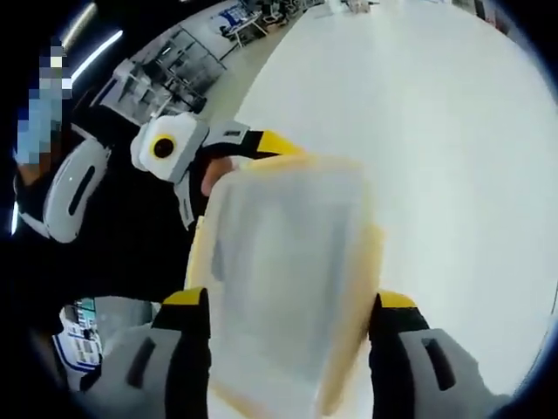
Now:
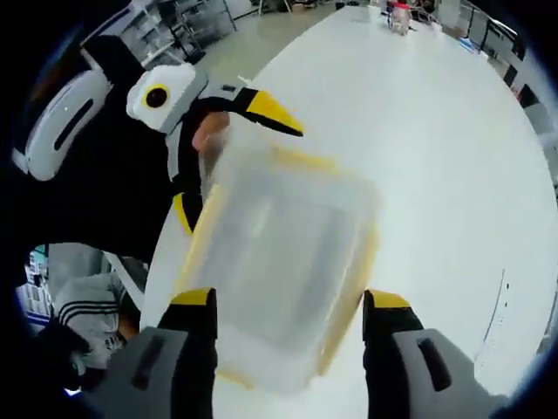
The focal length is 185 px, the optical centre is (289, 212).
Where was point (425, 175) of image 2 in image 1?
[431, 135]
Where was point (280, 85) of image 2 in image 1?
[261, 105]
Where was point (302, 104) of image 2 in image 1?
[283, 114]
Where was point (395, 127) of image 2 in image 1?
[381, 99]
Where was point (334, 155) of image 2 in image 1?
[323, 152]
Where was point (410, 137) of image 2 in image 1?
[400, 102]
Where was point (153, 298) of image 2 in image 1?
hidden
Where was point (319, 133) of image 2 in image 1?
[304, 135]
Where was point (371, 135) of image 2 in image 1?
[358, 117]
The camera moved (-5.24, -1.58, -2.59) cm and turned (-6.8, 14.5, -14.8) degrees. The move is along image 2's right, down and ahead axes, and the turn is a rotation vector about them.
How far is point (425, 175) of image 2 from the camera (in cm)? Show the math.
Match in image 1: (431, 135)
Lens distortion: too large to triangulate
Depth by eye ≈ 20.7 cm
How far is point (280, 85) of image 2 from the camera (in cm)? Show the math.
Match in image 1: (261, 105)
Lens distortion: too large to triangulate
Depth by eye ≈ 30.7 cm
